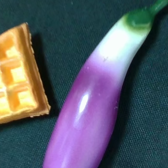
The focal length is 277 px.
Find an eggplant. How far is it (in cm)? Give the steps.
Position in the image: (86, 122)
Edges: (74, 82), (119, 101)
Span in the image = sqrt((119 - 74)^2 + (101 - 82)^2) = 49 px
Actual span: about 4.2 cm
Distance from the camera = focal length * actual span / span in the image = 277 * 4.2 / 49 = 23.7 cm
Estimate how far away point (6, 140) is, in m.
0.29
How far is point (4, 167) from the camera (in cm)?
29.6
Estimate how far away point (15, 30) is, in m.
0.25
